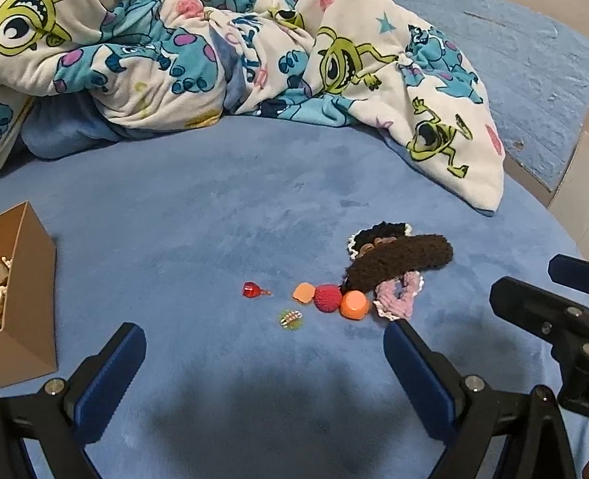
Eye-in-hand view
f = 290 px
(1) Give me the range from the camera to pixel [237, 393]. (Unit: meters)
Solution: Depth: 0.194 m.
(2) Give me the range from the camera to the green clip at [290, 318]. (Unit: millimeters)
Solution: Its depth is about 238 mm.
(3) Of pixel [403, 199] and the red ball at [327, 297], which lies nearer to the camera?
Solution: I'd say the red ball at [327, 297].
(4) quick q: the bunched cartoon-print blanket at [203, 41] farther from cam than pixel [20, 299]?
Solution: Yes.
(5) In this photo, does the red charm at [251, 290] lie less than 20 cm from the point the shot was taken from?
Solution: No.
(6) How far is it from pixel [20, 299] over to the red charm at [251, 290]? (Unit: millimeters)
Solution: Roughly 214 mm in a straight line.
